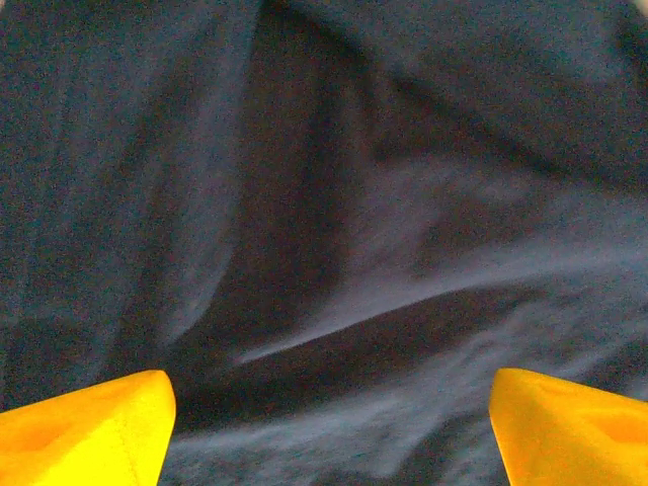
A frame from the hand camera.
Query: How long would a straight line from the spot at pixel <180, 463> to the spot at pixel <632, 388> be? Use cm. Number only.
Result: 21.6
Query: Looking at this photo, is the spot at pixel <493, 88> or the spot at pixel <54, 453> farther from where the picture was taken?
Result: spot at pixel <493, 88>
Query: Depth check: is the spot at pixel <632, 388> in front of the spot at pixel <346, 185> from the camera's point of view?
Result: No.
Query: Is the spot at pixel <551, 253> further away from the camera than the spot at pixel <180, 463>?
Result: Yes.
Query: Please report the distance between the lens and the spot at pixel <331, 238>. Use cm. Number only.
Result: 14.7
